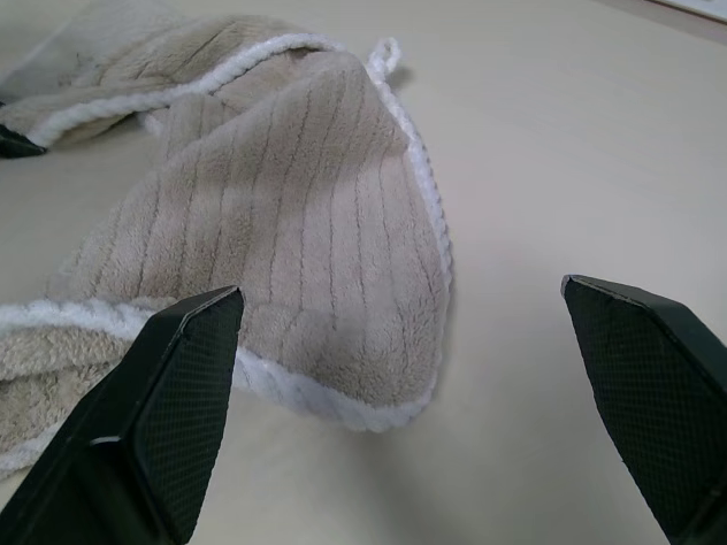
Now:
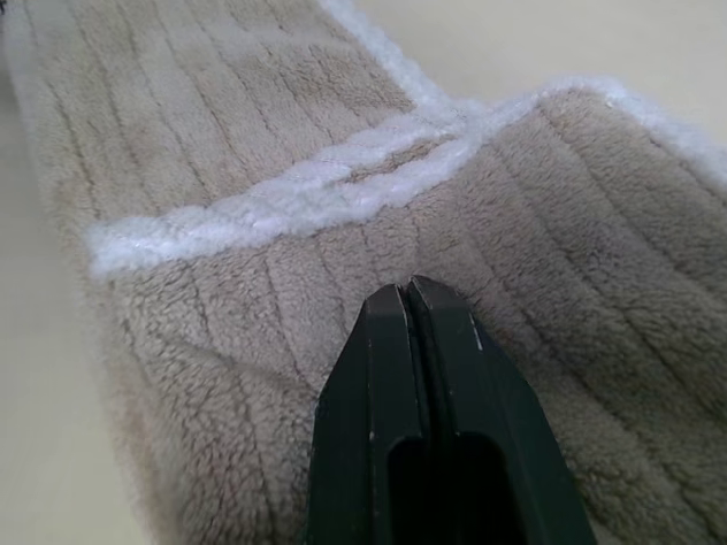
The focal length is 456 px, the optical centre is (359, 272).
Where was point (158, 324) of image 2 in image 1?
out of view
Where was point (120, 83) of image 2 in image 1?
out of view
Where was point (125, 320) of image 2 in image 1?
out of view
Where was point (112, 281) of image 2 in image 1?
out of view
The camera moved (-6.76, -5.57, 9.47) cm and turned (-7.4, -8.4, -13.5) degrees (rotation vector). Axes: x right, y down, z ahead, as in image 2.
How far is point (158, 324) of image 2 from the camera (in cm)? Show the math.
Same point in image 1: out of view, so can't triangulate
Depth by eye ~ 8.4 cm
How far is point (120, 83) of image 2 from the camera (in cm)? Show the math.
Same point in image 1: out of view, so can't triangulate
Depth by eye ~ 12.2 cm
